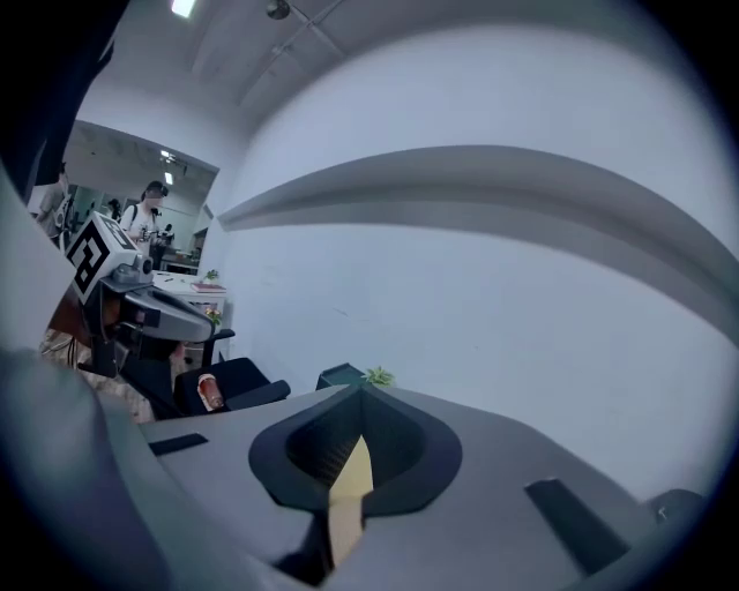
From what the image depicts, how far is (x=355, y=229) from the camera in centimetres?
63.5

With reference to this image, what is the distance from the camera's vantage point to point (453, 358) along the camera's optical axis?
438mm

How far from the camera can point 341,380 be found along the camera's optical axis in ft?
1.680

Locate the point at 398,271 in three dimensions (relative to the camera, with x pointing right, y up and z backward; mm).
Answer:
(93, 81, -538)

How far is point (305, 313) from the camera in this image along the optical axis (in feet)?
2.443

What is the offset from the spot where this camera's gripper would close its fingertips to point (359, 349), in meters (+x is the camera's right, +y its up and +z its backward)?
(-0.026, -0.127, -0.491)

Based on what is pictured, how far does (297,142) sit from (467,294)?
104.8 cm

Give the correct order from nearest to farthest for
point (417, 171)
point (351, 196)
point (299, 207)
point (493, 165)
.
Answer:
1. point (493, 165)
2. point (417, 171)
3. point (351, 196)
4. point (299, 207)

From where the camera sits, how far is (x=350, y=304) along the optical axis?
626 millimetres

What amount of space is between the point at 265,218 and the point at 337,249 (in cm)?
77.4

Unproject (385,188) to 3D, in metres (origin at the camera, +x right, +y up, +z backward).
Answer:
(0.058, 0.399, -0.577)

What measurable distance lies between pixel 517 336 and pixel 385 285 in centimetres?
40.5

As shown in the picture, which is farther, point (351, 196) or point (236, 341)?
point (236, 341)

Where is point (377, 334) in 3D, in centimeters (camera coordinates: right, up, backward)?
(2.5, -12.0, -56.5)

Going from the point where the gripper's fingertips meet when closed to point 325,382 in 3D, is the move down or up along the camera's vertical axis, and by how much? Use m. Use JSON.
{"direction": "down", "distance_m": 0.203}

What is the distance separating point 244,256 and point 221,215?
621 mm

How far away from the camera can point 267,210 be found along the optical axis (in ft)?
3.375

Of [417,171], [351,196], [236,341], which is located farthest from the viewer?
[236,341]

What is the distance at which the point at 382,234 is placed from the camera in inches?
22.65

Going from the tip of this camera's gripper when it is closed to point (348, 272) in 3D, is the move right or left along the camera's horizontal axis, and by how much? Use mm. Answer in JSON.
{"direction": "left", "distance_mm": 71}

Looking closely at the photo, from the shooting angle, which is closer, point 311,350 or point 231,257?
point 311,350

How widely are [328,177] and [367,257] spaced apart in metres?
0.357

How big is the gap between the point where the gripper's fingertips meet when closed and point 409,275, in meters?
0.450

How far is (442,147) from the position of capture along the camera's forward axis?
0.326m

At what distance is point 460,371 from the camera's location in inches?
16.76

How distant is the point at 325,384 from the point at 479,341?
0.456m
